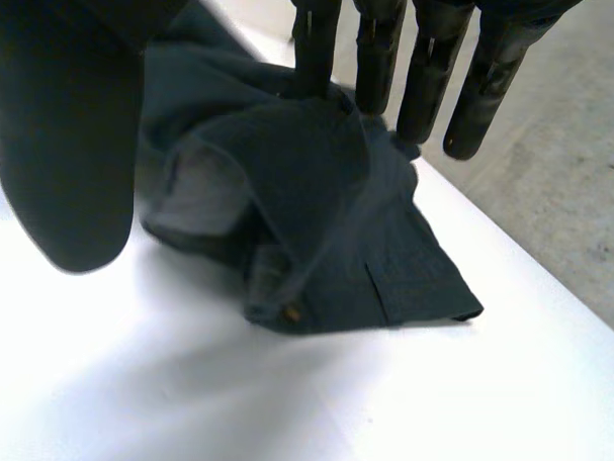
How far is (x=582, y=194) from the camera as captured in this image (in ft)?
1.928

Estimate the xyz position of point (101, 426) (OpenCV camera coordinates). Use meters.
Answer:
(-0.083, 0.079, 0.160)

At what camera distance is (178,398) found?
0.183 meters

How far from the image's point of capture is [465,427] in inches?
10.20

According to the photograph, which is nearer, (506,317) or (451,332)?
(451,332)

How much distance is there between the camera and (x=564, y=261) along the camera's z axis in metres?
0.608

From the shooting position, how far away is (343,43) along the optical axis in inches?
34.23

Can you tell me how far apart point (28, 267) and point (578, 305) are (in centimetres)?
65.3

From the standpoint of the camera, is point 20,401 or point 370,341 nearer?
point 20,401

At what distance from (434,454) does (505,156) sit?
22.00 inches

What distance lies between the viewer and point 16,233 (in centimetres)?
20.8

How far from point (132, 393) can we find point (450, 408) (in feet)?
0.658

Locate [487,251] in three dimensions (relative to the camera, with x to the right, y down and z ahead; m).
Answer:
(0.252, 0.029, 0.557)

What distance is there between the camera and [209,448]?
0.173m

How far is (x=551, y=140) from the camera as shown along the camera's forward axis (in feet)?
1.999

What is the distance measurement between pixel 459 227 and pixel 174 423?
19.59 inches

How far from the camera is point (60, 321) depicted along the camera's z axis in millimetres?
184

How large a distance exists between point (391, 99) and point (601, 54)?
1.116 feet

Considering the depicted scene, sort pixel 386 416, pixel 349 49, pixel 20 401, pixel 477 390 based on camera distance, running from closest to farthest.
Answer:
pixel 20 401, pixel 386 416, pixel 477 390, pixel 349 49

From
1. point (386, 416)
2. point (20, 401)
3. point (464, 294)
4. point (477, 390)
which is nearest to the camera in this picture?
point (20, 401)

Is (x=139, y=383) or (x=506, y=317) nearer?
(x=139, y=383)

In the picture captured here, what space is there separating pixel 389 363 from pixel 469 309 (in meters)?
0.135

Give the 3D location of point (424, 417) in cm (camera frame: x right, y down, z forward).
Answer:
(7.3, 11.6, 24.8)
